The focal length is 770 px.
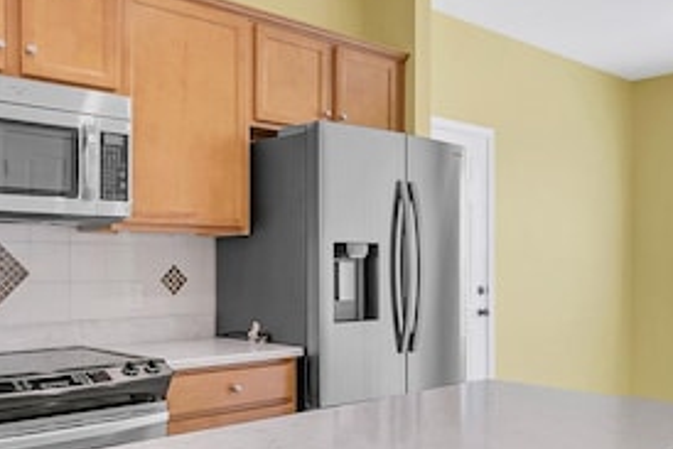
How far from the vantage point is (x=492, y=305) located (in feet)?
16.7

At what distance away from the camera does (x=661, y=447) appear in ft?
4.41

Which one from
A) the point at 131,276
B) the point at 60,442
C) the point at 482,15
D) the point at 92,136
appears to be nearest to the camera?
the point at 60,442

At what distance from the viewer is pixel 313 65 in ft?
12.1

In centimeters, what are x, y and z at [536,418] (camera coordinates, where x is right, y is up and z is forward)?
(43, -42, 163)

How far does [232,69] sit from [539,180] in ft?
9.46

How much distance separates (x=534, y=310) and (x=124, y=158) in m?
3.47

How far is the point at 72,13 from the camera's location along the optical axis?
280cm

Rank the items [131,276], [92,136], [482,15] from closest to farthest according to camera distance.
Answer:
[92,136], [131,276], [482,15]

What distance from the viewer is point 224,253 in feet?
11.7

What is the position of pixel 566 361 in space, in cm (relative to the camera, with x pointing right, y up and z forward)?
(170, -103, 566)

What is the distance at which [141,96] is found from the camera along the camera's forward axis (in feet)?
10.1

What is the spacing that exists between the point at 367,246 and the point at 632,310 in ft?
12.9

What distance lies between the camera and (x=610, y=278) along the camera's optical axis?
6.21 metres

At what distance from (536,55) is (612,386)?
272 centimetres

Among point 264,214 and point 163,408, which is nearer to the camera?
point 163,408

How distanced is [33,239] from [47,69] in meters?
0.69

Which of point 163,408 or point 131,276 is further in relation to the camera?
point 131,276

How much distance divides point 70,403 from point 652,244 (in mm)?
5292

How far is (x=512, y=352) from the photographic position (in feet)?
17.1

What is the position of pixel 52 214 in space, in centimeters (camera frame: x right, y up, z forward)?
(-99, 3, 267)

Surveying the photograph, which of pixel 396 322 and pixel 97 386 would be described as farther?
pixel 396 322

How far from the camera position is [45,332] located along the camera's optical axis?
301cm
